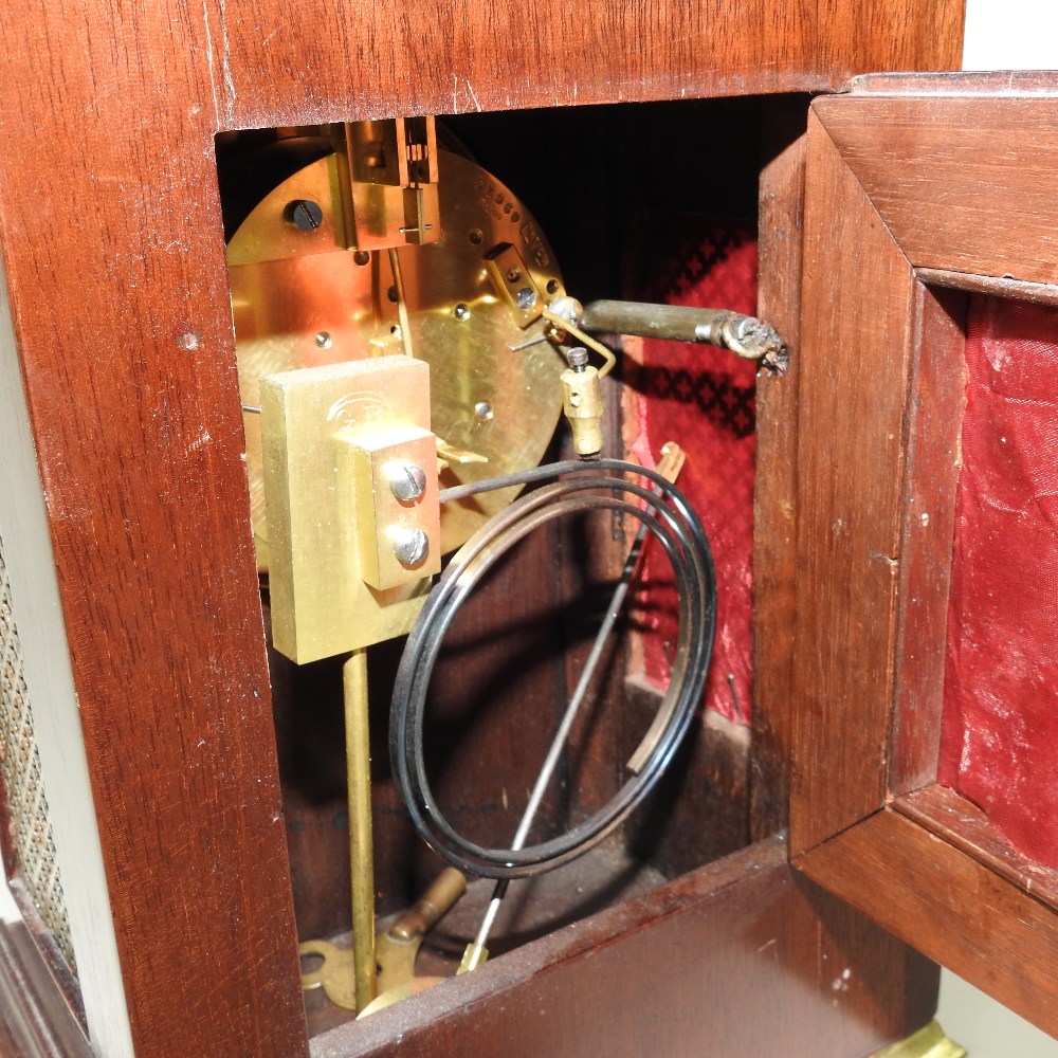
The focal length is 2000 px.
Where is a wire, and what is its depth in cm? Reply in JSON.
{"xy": [459, 586], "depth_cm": 41.7}
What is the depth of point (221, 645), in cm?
37.5
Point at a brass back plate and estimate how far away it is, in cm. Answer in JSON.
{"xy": [441, 313], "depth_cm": 47.1}
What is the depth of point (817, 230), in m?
0.423
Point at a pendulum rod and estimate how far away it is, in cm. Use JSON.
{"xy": [565, 726], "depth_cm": 47.7}
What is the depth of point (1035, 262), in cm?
38.0
